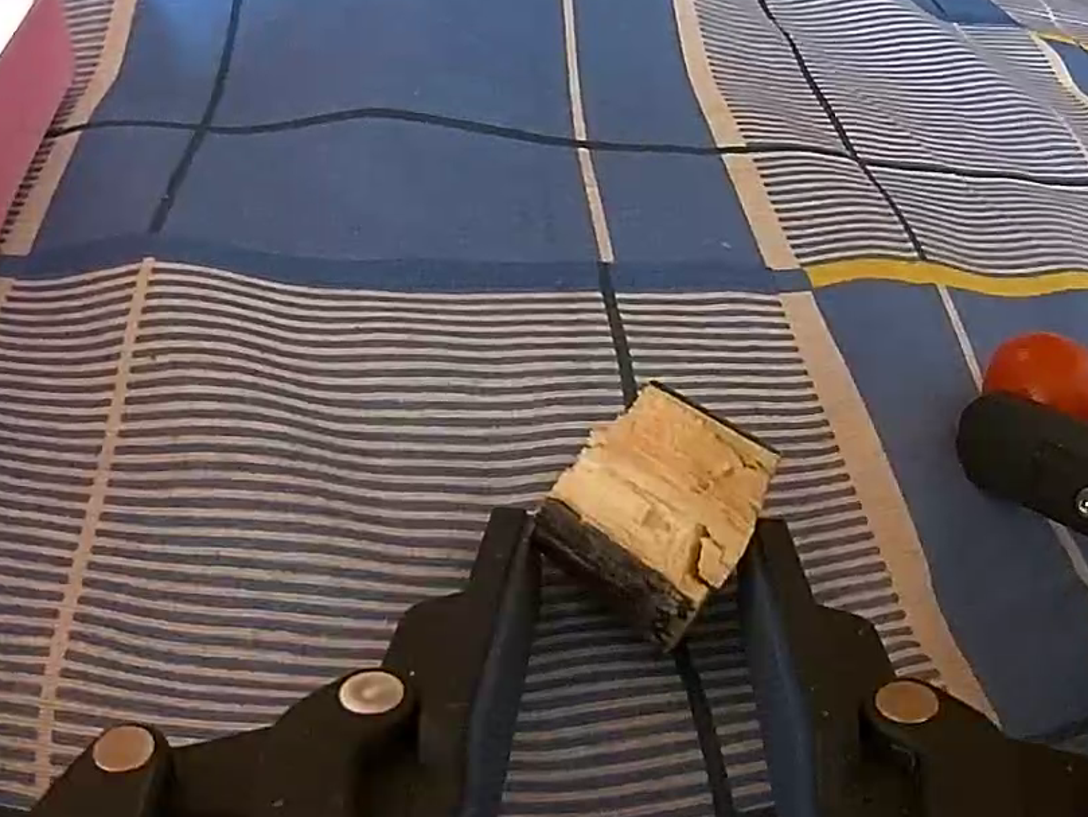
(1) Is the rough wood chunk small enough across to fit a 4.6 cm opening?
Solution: Yes.
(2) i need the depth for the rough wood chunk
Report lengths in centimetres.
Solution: 10.6
